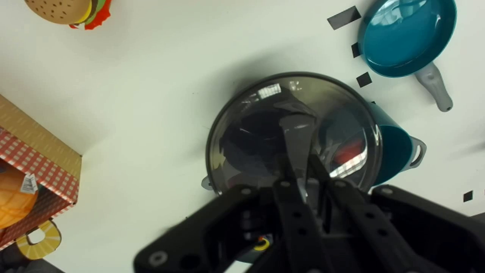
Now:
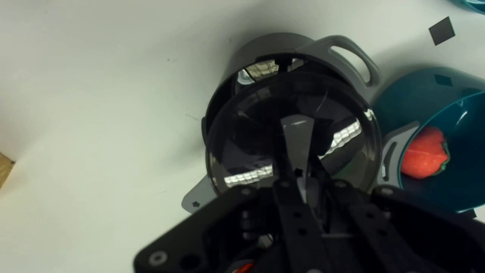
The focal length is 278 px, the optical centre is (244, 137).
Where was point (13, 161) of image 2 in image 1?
[81, 155]
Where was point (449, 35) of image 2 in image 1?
[368, 82]
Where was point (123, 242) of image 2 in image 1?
[151, 208]
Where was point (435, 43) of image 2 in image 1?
[360, 86]
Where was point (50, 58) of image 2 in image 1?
[115, 91]
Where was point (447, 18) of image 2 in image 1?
[366, 72]
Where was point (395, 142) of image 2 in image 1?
[328, 151]
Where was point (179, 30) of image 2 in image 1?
[201, 76]
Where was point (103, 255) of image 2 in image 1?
[136, 218]
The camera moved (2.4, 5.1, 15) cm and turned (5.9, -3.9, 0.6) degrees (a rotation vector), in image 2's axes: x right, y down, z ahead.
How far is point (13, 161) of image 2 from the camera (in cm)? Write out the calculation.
In image 1: (81, 155)
Lens distortion: small
With the camera's turn undone = (81, 155) rotated by (-5.9, 3.9, -0.6) degrees = (104, 184)
Disparity in x = 104 - 13 = 91 px
Pixels from centre = 104 - 244 = -140 px
Depth = (focal length * move right - pixels from centre * move ahead) / disparity = (278 * 2.4 - (-140) * 15) / 91 = (667.2 - (-2100)) / 91 = 2767.2 / 91 = 30.4 cm
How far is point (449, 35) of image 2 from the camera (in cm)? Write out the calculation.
In image 1: (368, 82)
Lens distortion: small
With the camera's turn undone = (368, 82) rotated by (-5.9, 3.9, -0.6) degrees = (389, 109)
Disparity in y = 109 - 35 = 74 px
Pixels from centre = 109 - 137 = -28 px
Depth = (focal length * move down - pixels from centre * move ahead) / disparity = (278 * 5.1 - (-28) * 15) / 74 = (1417.8 - (-420)) / 74 = 1837.8 / 74 = 24.8 cm
